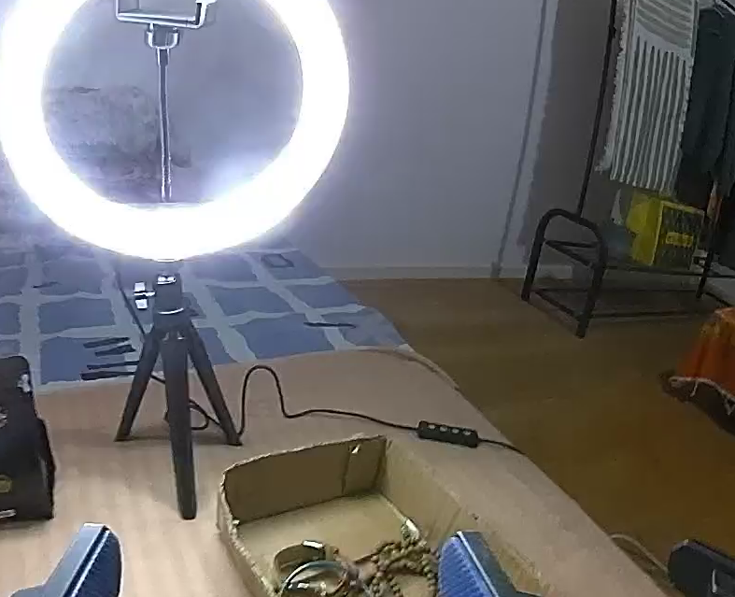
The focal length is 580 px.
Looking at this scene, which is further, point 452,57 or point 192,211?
point 452,57

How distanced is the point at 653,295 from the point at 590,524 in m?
2.345

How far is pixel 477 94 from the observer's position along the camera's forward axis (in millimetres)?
2022

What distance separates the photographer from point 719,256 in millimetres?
2312

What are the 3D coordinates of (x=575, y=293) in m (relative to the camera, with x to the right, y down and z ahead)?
(0.874, -0.042, 2.313)

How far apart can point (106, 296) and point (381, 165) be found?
124.8 centimetres

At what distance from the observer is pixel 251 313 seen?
900 millimetres

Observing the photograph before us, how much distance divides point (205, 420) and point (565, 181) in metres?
2.167

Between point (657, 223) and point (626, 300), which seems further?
point (626, 300)

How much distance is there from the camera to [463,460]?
23.67 inches

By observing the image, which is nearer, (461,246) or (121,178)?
(121,178)

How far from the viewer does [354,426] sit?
63.3 cm

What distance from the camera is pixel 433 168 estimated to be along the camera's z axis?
2.058 m

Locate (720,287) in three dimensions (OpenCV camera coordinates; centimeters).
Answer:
(210.1, -15.0, 296.0)

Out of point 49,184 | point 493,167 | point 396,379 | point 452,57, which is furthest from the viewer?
point 493,167

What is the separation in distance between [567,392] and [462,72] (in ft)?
3.821

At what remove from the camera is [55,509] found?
16.56 inches

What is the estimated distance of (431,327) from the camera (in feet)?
5.887

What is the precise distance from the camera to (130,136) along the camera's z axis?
1.060 metres

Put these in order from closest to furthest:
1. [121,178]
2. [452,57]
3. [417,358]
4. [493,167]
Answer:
1. [417,358]
2. [121,178]
3. [452,57]
4. [493,167]

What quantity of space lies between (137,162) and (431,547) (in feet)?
3.163

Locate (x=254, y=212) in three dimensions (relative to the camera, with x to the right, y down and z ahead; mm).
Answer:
(-85, -67, 436)

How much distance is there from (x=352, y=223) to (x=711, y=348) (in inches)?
49.14
